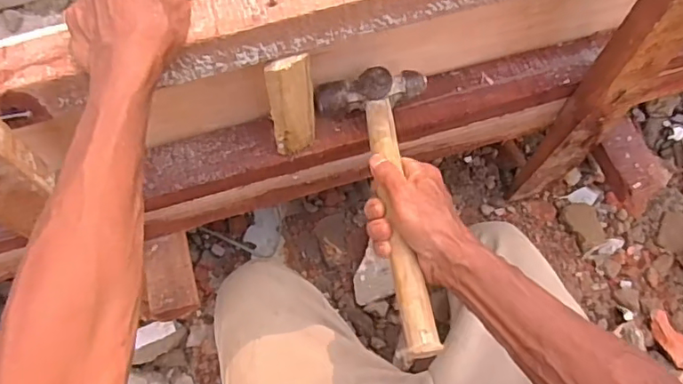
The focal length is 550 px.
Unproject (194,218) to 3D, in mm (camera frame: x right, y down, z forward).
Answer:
(-175, 31, 651)

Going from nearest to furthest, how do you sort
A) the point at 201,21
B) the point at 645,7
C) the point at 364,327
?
the point at 201,21 < the point at 645,7 < the point at 364,327

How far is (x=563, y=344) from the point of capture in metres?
0.393

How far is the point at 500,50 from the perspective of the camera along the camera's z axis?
619 mm

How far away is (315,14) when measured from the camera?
17.51 inches

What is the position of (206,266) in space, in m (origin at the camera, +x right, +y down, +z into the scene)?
(-0.198, 0.109, 0.805)

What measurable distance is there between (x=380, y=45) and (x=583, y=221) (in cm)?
48.9

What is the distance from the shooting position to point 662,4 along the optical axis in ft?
1.602

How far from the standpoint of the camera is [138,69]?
37.7 cm

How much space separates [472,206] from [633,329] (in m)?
0.291

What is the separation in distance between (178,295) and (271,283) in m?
0.113

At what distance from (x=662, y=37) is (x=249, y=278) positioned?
52.2 cm

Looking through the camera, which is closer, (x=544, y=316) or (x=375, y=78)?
(x=544, y=316)

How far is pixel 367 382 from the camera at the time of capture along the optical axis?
1.947 feet

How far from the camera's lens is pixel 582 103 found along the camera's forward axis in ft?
2.048

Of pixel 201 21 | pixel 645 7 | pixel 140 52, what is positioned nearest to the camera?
pixel 140 52

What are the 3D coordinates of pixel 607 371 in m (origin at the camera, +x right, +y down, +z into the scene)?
(0.181, 0.122, 0.374)

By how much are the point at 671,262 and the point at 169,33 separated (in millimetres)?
819

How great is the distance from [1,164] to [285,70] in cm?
22.9

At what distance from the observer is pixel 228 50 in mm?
447

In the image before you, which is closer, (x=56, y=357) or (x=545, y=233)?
(x=56, y=357)

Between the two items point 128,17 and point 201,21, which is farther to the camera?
point 201,21

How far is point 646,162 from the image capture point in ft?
2.286
